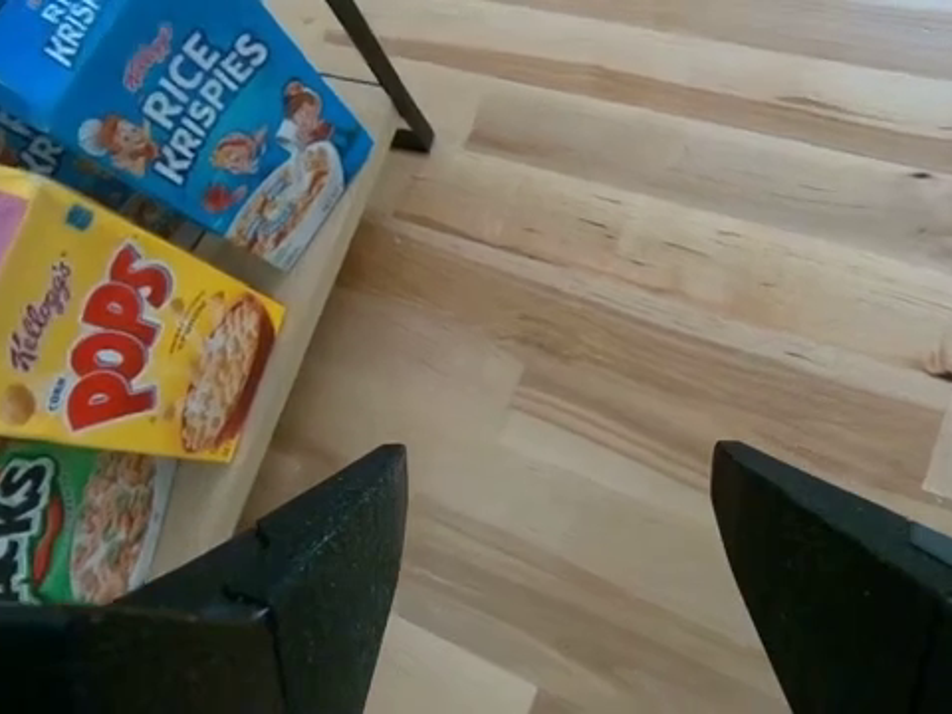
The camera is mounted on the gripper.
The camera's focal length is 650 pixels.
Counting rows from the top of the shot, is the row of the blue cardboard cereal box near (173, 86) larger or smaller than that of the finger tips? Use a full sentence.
The row number is smaller for the blue cardboard cereal box near (173, 86).
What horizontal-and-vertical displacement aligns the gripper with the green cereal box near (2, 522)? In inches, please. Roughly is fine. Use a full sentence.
To line the gripper up with the green cereal box near (2, 522), it should move 7 inches left and 3 inches down.
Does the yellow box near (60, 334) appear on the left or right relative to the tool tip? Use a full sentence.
To center on the yellow box near (60, 334), the arm must translate left.
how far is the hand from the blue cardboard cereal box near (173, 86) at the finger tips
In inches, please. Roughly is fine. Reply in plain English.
Distance from the fingertips to the blue cardboard cereal box near (173, 86): 7 inches.
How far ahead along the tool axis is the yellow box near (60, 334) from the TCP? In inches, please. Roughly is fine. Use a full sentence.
To be level with the yellow box near (60, 334), the gripper must still advance 3 inches.
